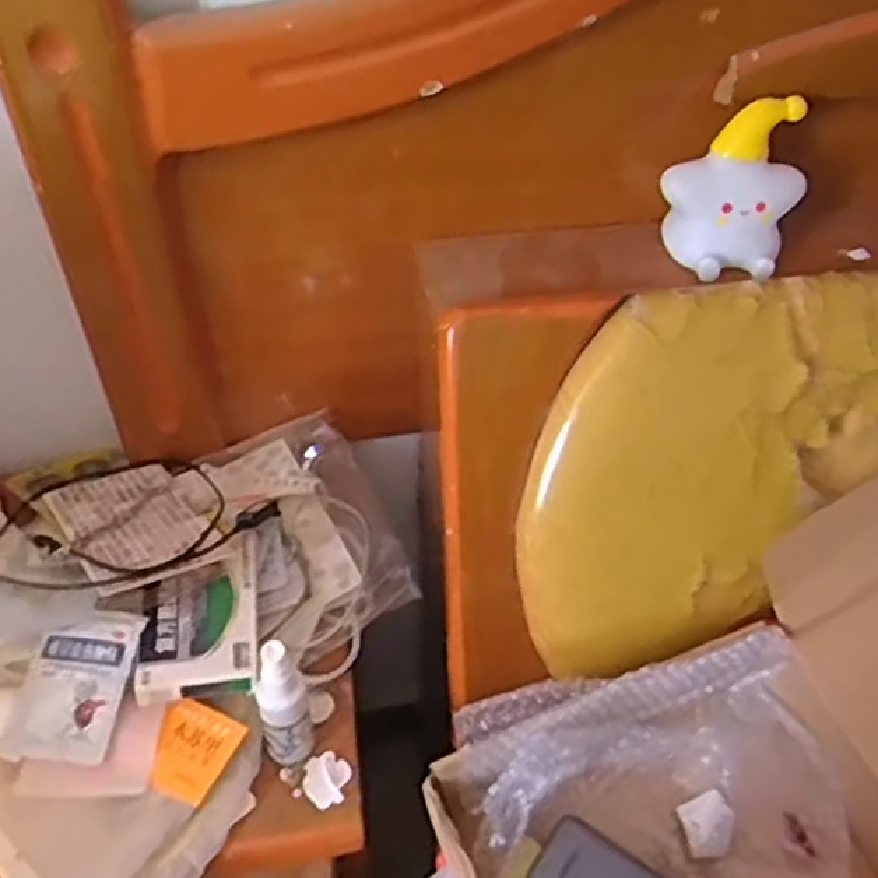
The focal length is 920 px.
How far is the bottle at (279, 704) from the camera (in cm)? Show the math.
Edges: (268, 640), (298, 767)
True span ≈ 8.3 cm
Span in the image = √((298 − 268)² + (767 − 640)²) = 130 px
Depth = focal length × true span / span in the image = 920 × 8.3 / 130 = 58.7 cm
